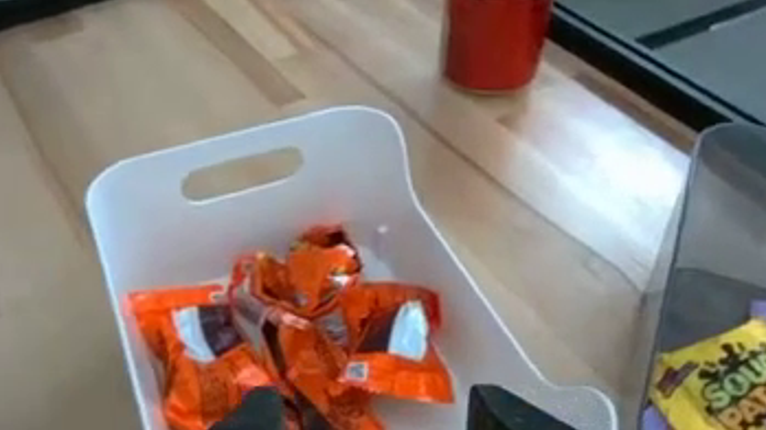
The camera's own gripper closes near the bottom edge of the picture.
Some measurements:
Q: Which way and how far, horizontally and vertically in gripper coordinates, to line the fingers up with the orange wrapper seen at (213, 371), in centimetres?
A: left: 5.6, down: 7.4
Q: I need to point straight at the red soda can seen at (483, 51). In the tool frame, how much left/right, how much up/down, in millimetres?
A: right: 86, up: 46
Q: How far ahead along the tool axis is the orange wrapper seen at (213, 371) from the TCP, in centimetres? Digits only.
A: 16.9
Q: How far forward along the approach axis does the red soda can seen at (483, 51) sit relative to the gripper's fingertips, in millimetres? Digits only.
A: 371
